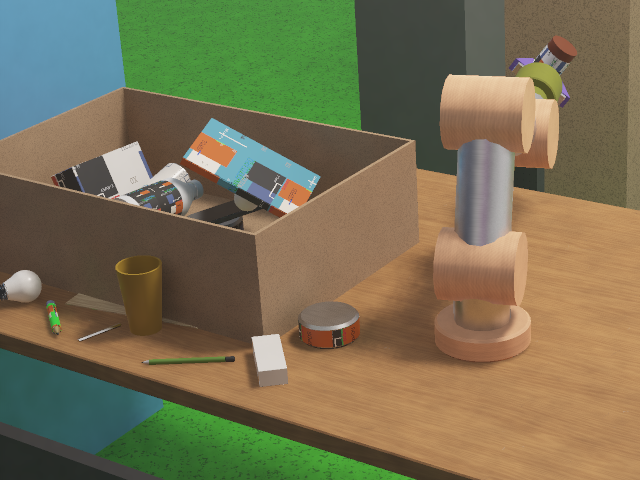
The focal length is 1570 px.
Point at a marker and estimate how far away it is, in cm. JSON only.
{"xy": [53, 317], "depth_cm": 226.1}
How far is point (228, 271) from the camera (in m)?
2.151
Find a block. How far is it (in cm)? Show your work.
Location: (269, 360)
Opposite edges: (255, 363), (284, 357)
Size in pixels = sqrt((284 - 255)**2 + (363 - 357)**2) = 30 px
Actual size ~ 4.0 cm
Distance from the camera = focal length * actual size / size in pixels = 1570 * 4.0 / 30 = 209.3 cm
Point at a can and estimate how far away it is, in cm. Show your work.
Location: (329, 325)
Opposite edges: (298, 325), (359, 325)
Size in pixels = 359 - 298 = 61 px
Actual size ~ 8.4 cm
Distance from the camera = focal length * actual size / size in pixels = 1570 * 8.4 / 61 = 216.2 cm
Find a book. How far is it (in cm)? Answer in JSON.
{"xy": [249, 169], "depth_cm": 238.5}
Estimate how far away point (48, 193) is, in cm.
231.5
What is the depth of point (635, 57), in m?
3.871
